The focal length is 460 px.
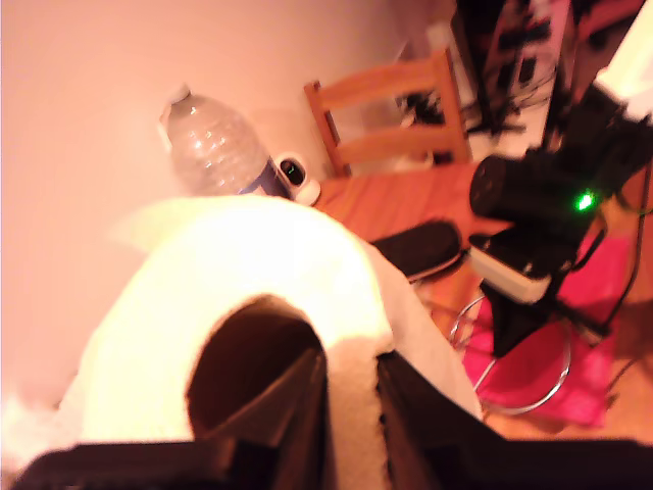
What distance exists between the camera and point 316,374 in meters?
0.108

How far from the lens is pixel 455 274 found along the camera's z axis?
678 mm

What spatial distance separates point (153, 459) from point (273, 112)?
974mm

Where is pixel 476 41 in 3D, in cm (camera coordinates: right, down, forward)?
(38.4, -56.0, 124.3)

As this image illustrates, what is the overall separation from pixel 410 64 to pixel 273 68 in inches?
11.56

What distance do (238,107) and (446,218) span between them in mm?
448

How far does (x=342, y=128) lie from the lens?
3.863 feet

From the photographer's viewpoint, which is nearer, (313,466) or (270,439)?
(270,439)

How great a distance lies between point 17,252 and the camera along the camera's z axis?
601 millimetres

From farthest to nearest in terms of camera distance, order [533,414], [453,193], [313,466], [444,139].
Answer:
[444,139] → [453,193] → [533,414] → [313,466]

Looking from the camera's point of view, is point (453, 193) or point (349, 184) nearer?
point (453, 193)

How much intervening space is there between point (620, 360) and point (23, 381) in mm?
734

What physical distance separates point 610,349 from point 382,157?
0.654 m

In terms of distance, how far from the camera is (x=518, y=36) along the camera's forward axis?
163.4 cm

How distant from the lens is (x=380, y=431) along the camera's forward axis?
10.9 cm

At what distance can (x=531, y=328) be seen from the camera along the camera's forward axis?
0.479m

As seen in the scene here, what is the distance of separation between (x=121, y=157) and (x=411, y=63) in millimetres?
524

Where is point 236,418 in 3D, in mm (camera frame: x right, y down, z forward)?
(-19, 32, 89)

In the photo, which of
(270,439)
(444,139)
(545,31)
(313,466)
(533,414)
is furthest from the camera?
(545,31)

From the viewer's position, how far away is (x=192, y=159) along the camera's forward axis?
0.728 meters

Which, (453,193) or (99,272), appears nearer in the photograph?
(99,272)

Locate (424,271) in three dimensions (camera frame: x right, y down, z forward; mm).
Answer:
(134, 30, 674)

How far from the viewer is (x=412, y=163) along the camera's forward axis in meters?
1.019
